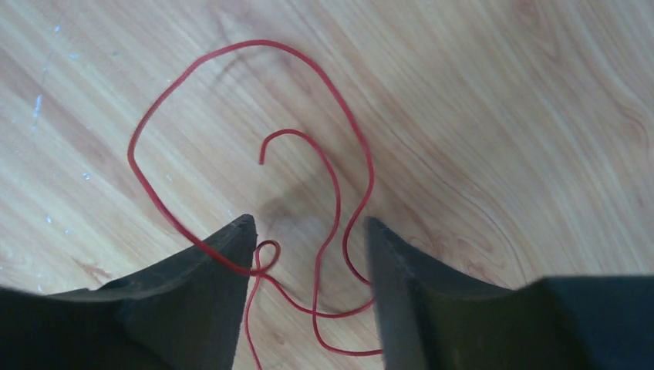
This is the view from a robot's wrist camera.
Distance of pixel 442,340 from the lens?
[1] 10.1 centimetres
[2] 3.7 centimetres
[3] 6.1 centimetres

[3]

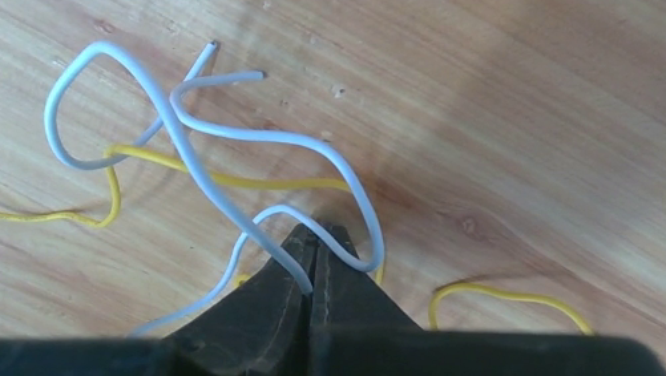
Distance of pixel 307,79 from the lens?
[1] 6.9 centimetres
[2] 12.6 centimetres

[2]

